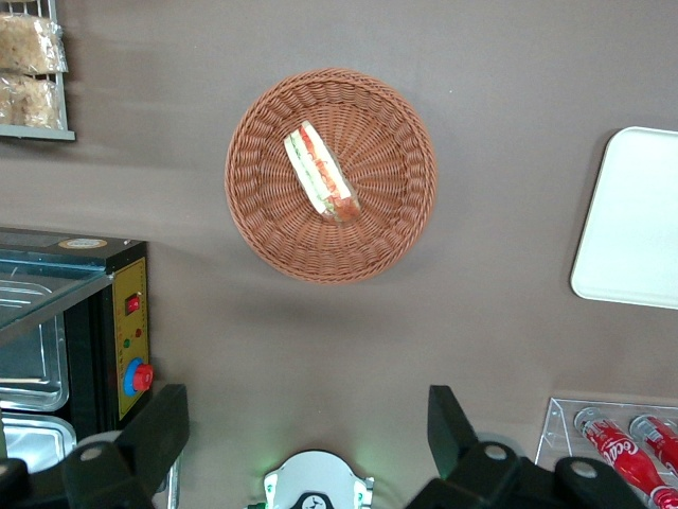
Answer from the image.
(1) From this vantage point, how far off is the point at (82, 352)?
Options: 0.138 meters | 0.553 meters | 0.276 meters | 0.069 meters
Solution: 0.553 meters
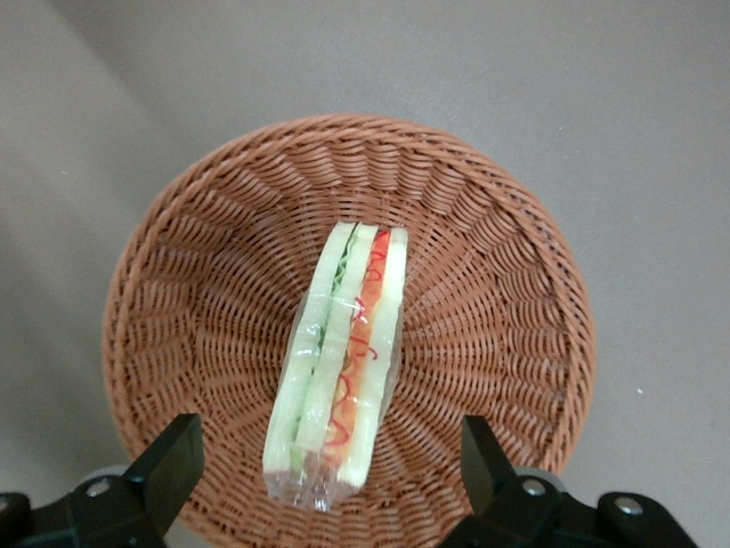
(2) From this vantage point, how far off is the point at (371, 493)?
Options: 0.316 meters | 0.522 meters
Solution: 0.316 meters
